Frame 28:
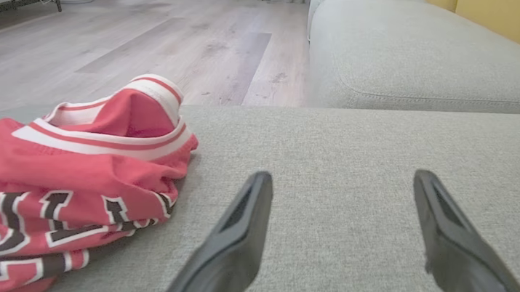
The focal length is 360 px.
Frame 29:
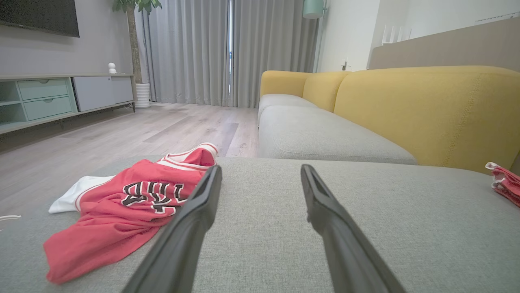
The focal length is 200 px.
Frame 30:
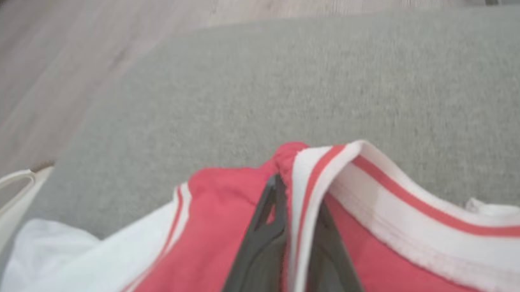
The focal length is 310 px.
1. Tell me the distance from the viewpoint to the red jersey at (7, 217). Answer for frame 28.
Relative to the camera, the red jersey at (7, 217) sits at a depth of 20.1 cm.
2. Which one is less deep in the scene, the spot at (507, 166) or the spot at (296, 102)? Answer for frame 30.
Depth-wise, of the spot at (507, 166) and the spot at (296, 102), the nearer is the spot at (507, 166).
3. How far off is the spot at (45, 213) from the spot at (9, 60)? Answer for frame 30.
A string stretched from the spot at (9, 60) to the spot at (45, 213) would measure 117.5 cm.
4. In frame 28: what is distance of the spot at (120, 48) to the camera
The spot at (120, 48) lies at roughly 199.4 cm from the camera.
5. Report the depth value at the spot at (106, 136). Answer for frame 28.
The spot at (106, 136) appears at a camera distance of 23.5 cm.
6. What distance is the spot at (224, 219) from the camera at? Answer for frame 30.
Measured from the camera, the spot at (224, 219) is 12.2 cm away.
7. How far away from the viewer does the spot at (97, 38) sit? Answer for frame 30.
The camera is separated from the spot at (97, 38) by 101.7 cm.
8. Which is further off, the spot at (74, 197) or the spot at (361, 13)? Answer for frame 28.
For the spot at (74, 197) versus the spot at (361, 13), the deeper object is the spot at (361, 13).
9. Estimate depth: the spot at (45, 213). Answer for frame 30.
Looking through the camera, the spot at (45, 213) is about 18.7 cm away.
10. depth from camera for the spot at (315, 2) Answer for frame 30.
The distance from the camera to the spot at (315, 2) comes out to 86.4 cm.
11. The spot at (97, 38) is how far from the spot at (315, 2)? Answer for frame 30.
The distance of the spot at (315, 2) from the spot at (97, 38) is about 67.4 cm.
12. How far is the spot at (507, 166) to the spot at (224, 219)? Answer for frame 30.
In the real scene, the spot at (507, 166) and the spot at (224, 219) are separated by 12.0 cm, point to point.
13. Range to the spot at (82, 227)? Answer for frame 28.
The spot at (82, 227) is at a depth of 20.9 cm.
